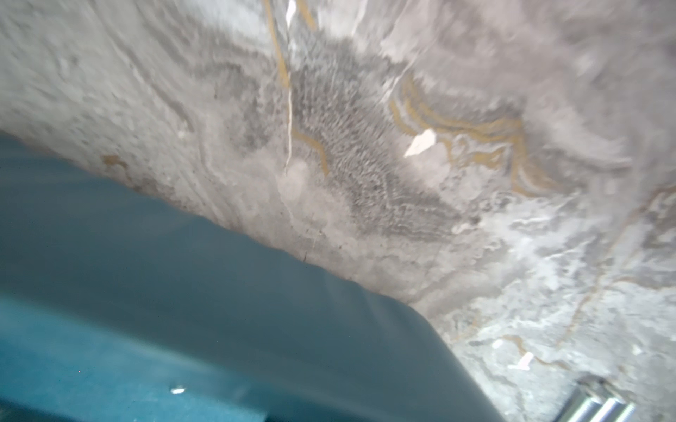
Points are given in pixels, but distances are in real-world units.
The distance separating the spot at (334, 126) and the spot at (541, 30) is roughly 3.1 inches.
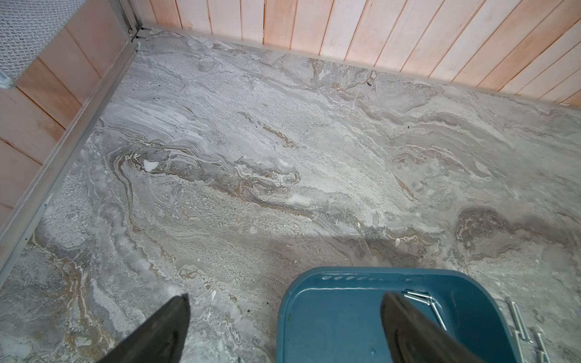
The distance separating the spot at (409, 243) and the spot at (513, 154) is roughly 12.6 inches.
